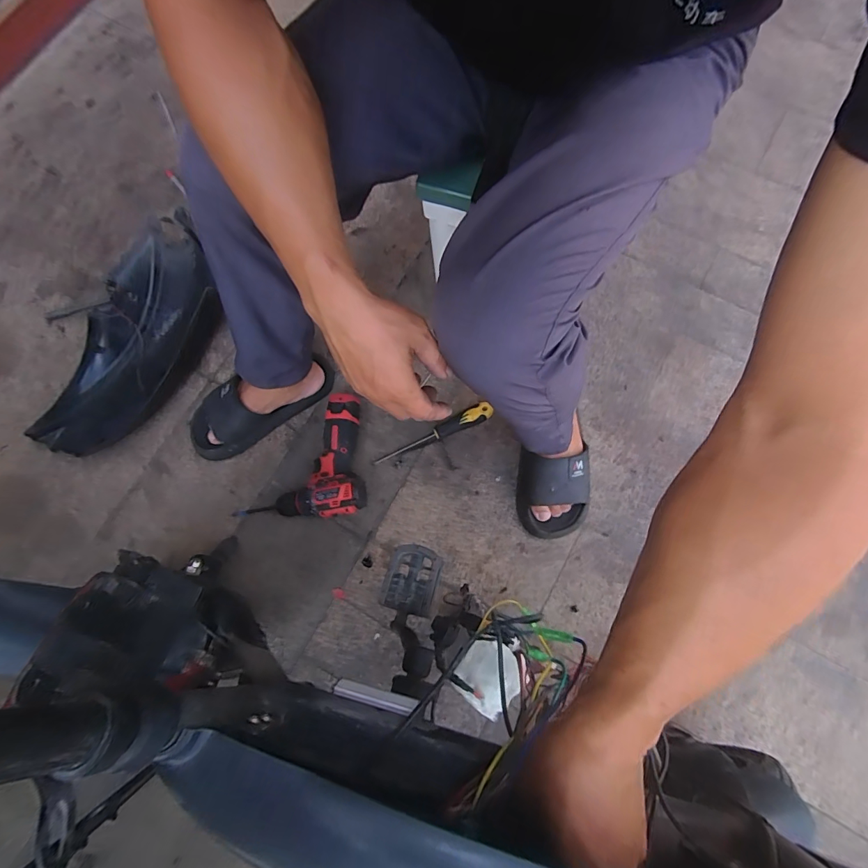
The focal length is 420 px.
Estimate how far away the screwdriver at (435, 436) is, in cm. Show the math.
Edge pixels: (374, 463), (491, 405)
Physical size across the view ≈ 22.6 cm
Apparent size = √((491 - 374)² + (463 - 405)²) = 131 px
Distance from the camera = focal length · physical size / apparent size = 420 · 22.6 / 131 = 72.5 cm
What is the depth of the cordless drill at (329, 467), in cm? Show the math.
Edge pixels: (347, 393), (248, 515)
Physical size across the view ≈ 26.4 cm
Apparent size = √((347 - 248)² + (515 - 393)²) = 157 px
Distance from the camera = focal length · physical size / apparent size = 420 · 26.4 / 157 = 70.6 cm
